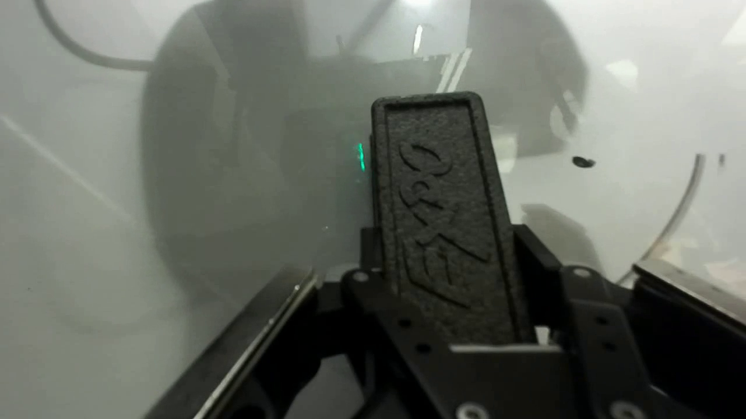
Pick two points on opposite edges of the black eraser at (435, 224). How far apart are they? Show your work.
Physical size ≈ 4.9 cm
Edge pixels: (380, 237), (506, 209)
Size in pixels = sqrt((506 - 380)^2 + (237 - 209)^2) = 129 px
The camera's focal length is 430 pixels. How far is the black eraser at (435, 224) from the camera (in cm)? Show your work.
Depth = focal length * physical size / size in pixels = 430 * 4.9 / 129 = 16.3 cm
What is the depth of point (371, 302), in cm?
10.5
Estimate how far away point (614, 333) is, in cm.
9.2
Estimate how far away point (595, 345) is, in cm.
8.8
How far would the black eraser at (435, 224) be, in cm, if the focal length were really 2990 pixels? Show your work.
Depth = focal length * physical size / size in pixels = 2990 * 4.9 / 129 = 113.6 cm
